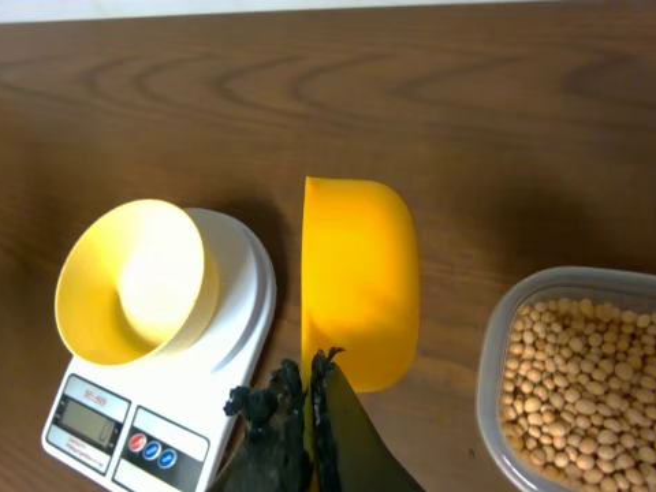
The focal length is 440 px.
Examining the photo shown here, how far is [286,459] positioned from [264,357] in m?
0.28

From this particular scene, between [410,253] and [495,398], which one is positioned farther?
[495,398]

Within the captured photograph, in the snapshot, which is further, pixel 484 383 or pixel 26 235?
pixel 26 235

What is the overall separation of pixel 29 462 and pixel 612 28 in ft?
1.97

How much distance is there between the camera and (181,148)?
442 mm

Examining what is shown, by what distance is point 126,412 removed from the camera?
1.054ft

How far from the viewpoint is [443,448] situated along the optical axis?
285mm

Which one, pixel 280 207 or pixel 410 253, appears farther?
pixel 280 207

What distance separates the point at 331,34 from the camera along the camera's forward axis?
45.5 cm

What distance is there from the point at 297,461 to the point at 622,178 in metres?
0.35

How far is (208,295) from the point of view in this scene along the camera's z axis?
29.2 centimetres

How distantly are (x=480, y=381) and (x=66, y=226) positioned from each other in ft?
1.36

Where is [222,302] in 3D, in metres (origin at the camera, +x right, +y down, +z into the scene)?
(-0.077, 0.041, 0.318)

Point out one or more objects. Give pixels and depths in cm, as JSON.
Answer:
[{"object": "bowl", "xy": [130, 279], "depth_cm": 33.5}, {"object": "beans", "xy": [606, 390], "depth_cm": 23.3}, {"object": "scoop", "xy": [360, 293], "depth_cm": 11.0}, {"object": "tub", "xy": [496, 357], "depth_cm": 23.8}]

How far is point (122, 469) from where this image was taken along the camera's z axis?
309mm

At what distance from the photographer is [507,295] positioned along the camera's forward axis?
24.6 cm

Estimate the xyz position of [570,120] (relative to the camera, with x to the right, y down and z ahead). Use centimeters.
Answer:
(18.7, -9.7, 35.5)

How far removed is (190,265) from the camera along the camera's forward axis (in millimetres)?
318
